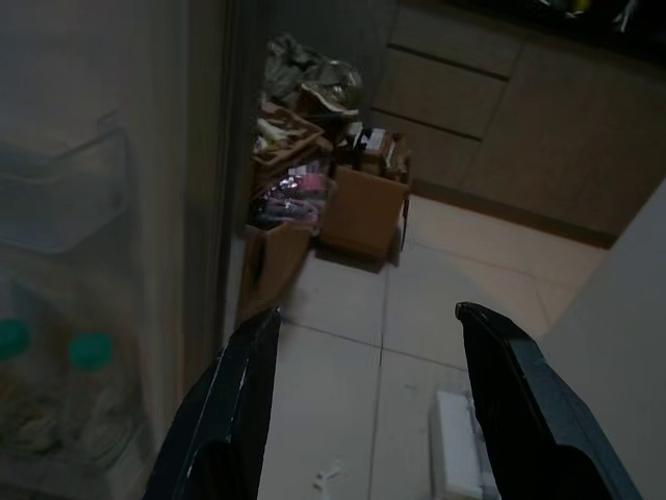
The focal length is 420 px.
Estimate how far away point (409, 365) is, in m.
1.01
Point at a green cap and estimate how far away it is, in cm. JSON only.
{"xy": [91, 349], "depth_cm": 31.8}
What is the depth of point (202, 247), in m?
0.29
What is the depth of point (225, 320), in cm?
35.7
